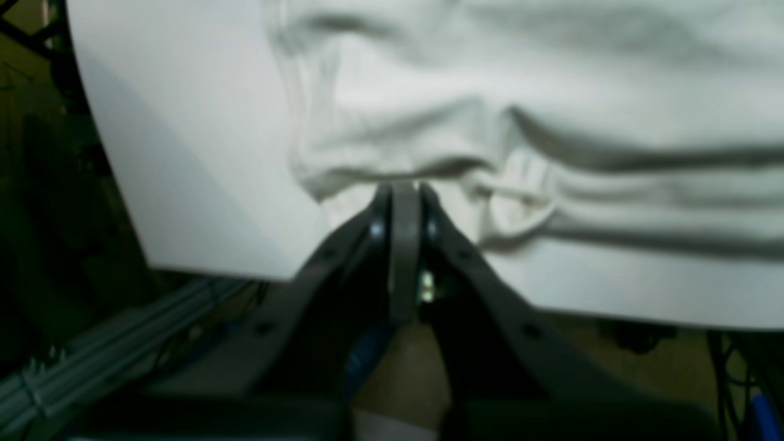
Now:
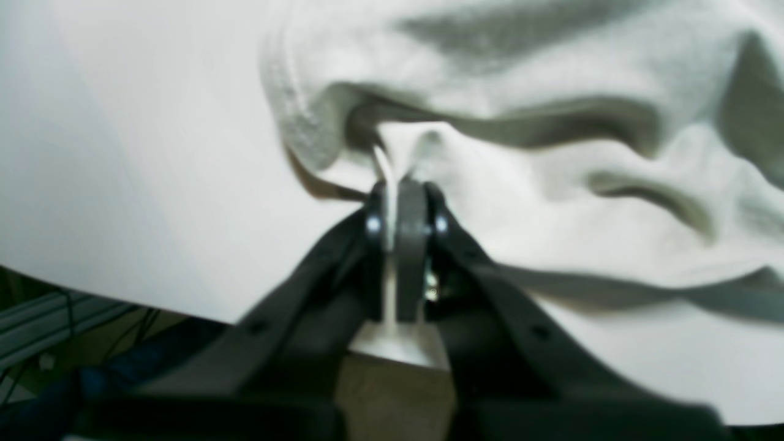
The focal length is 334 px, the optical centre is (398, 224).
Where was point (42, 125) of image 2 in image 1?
[186, 192]
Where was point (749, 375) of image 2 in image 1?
[581, 293]
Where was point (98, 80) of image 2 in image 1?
[209, 165]
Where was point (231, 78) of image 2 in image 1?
[274, 157]
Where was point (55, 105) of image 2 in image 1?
[191, 180]
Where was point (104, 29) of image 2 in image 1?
[207, 138]
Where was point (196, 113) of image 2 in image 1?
[261, 177]
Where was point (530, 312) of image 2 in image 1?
on the gripper
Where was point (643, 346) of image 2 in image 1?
[517, 282]
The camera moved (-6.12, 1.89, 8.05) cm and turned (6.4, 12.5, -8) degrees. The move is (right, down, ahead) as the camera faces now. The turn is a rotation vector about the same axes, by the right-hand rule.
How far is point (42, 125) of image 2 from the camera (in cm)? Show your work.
Match in image 1: (186, 192)
Lens distortion: too large to triangulate
Depth ≈ 14.6 cm
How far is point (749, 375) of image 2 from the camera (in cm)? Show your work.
Match in image 1: (581, 293)
Lens distortion: too large to triangulate
Depth ≈ 10.2 cm
